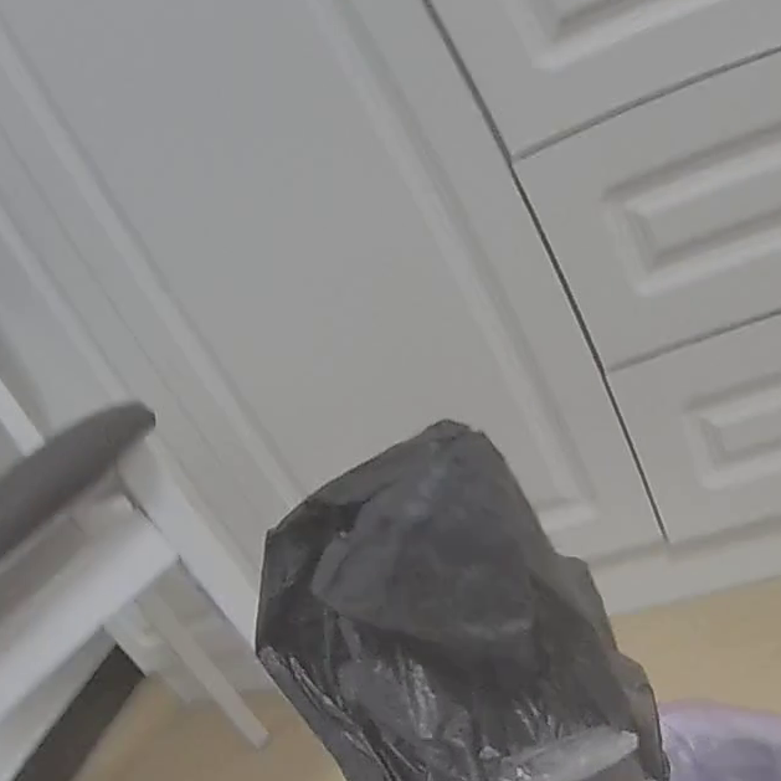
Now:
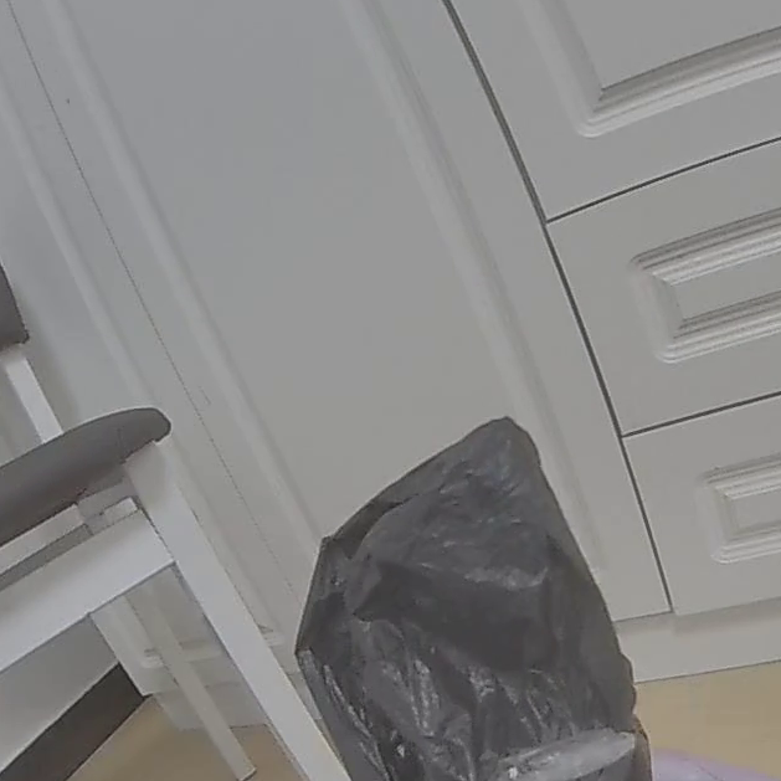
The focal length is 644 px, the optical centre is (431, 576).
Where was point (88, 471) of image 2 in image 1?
[79, 479]
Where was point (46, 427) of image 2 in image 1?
[15, 423]
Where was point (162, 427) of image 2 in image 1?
[146, 420]
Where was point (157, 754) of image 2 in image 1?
[168, 729]
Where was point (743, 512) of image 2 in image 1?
[729, 436]
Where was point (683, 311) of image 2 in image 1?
[657, 241]
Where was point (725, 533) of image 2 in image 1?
[713, 458]
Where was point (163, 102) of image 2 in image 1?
[93, 73]
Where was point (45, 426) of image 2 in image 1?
[14, 422]
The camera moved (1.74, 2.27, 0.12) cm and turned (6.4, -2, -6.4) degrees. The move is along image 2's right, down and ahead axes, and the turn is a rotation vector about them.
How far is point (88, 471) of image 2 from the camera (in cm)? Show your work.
Match in image 1: (79, 479)
Lens distortion: too large to triangulate
Depth: about 32.8 cm
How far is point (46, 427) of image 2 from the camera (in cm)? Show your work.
Match in image 1: (15, 423)
Lens distortion: too large to triangulate
Depth: about 63.4 cm
